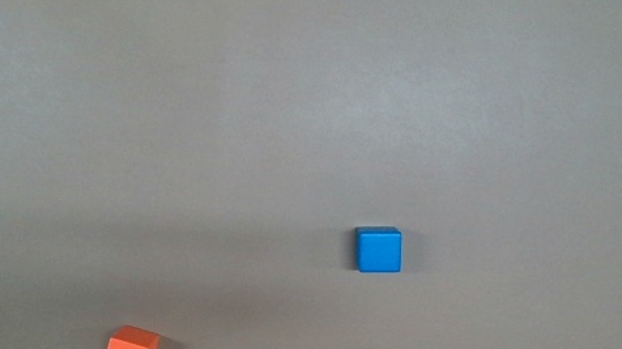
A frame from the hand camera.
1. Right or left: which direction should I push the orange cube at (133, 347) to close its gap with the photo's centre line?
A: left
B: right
B: right
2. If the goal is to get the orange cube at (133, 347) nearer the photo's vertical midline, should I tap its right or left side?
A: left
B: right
A: left
